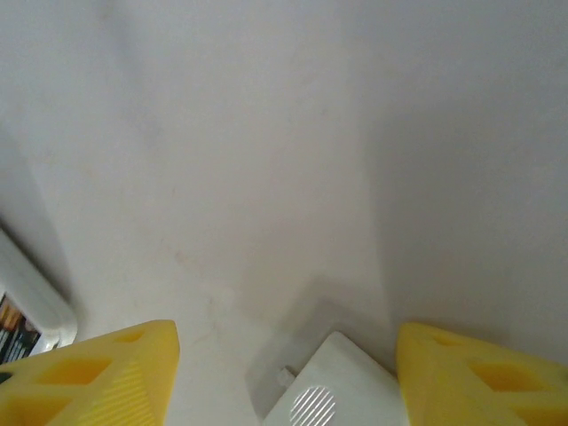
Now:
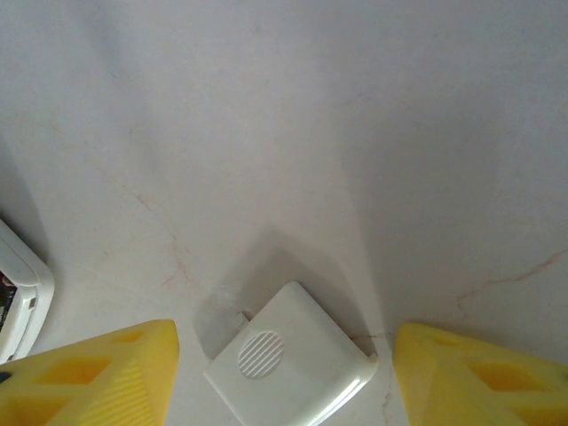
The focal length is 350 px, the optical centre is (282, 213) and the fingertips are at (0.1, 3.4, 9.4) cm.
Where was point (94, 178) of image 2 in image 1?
[128, 229]
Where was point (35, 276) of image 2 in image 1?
[59, 321]
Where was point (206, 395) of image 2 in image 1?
out of view
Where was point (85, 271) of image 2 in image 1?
[111, 317]
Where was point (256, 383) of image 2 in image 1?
out of view
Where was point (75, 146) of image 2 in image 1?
[110, 194]
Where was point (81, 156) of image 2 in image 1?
[116, 205]
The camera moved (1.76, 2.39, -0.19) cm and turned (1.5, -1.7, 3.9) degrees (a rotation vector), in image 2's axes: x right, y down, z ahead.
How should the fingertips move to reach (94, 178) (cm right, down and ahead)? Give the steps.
Same point in image 1: (128, 229)
Lens distortion: small
Without the rotation = (128, 229) rotated by (-1.5, 1.7, -3.9) degrees = (142, 248)
Parallax in y = 248 − 178 = 70 px
Pixels from centre = 248 − 213 = 35 px
Depth = (focal length × move down − pixels from centre × move ahead) / parallax = (350 × 2.39 − 35 × (-0.19)) / 70 = (836.5 − (-6.65)) / 70 = 843.15 / 70 = 12.0 cm
Right of the camera = (x − centre x) × depth / focal length = (94 − 282) × 12.0 / 350 = -6.4 cm
Down from the camera = (y − centre y) × depth / focal length = (178 − 213) × 12.0 / 350 = -1.2 cm
Offset = (right, down, depth) − fingertips = (-6.4, -1.2, 12.0) − (0.1, 3.4, 9.4) = (-6.5, -4.6, 2.6) cm
If I closed now, would that point be between the fingertips? no
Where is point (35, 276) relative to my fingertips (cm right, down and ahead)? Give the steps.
Same point in image 1: (59, 321)
Lens distortion: small
Without the rotation = (59, 321) rotated by (-1.5, 1.7, -3.9) degrees = (79, 344)
Parallax in y = 344 − 276 = 68 px
Pixels from centre = 344 − 213 = 131 px
Depth = (focal length × move down − pixels from centre × move ahead) / parallax = (350 × 2.39 − 131 × (-0.19)) / 68 = (836.5 − (-24.89)) / 68 = 861.39 / 68 = 12.7 cm
Right of the camera = (x − centre x) × depth / focal length = (35 − 282) × 12.7 / 350 = -9.0 cm
Down from the camera = (y − centre y) × depth / focal length = (276 − 213) × 12.7 / 350 = 2.3 cm
Offset = (right, down, depth) − fingertips = (-9.0, 2.3, 12.7) − (0.1, 3.4, 9.4) = (-9.1, -1.1, 3.3) cm
If I closed now, would that point be between the fingertips? no
